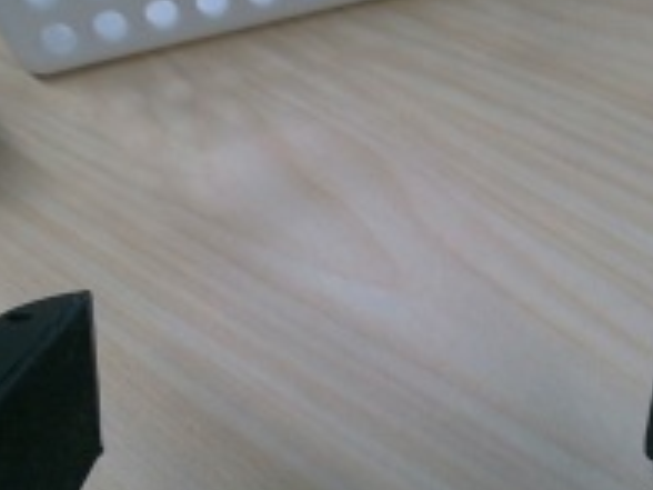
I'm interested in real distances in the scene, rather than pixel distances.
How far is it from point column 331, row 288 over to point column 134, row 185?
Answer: The 3D distance between point column 331, row 288 and point column 134, row 185 comes to 5.9 cm.
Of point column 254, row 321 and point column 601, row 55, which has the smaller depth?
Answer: From the camera's viewpoint, the closer of point column 254, row 321 and point column 601, row 55 is point column 254, row 321.
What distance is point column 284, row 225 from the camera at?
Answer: Looking through the camera, point column 284, row 225 is about 17.8 cm away.
